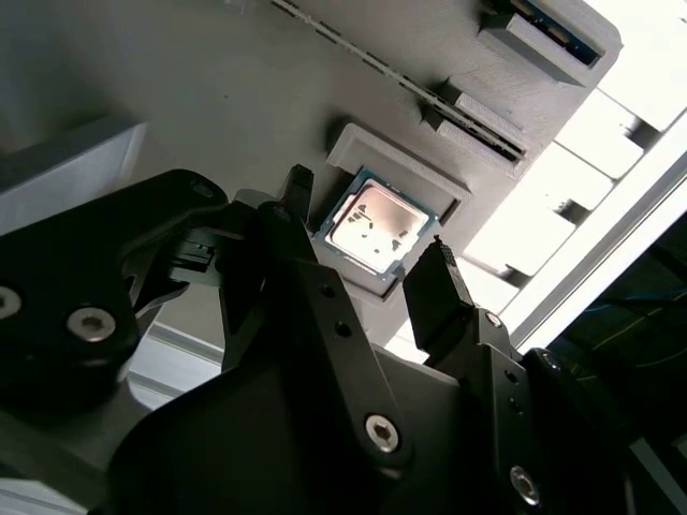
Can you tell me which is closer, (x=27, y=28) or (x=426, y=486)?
(x=426, y=486)

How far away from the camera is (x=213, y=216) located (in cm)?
10.5

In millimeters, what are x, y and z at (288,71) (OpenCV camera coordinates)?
(-20, -68, 157)

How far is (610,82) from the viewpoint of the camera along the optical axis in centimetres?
16.4

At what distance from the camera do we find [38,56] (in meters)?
0.155

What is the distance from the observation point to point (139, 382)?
244 mm

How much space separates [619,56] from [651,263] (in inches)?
47.28

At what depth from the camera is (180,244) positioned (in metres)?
0.102

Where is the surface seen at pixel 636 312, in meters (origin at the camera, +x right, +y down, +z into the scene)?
(0.846, 0.166, 1.211)

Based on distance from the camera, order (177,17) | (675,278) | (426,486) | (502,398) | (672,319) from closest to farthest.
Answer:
1. (426,486)
2. (502,398)
3. (177,17)
4. (675,278)
5. (672,319)

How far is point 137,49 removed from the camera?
15.3 centimetres

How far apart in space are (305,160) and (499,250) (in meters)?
0.101

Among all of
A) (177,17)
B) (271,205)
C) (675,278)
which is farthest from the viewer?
(675,278)

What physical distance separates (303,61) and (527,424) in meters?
0.137

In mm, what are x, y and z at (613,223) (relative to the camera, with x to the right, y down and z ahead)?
(124, -15, 193)

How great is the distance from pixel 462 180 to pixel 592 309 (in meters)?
1.230

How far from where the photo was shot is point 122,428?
6.0cm

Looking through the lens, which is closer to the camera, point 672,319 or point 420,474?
point 420,474

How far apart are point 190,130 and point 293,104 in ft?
0.139

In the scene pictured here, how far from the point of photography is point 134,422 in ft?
0.203

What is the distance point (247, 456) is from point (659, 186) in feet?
0.672

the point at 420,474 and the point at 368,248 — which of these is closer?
the point at 420,474

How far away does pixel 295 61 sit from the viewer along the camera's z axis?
155mm
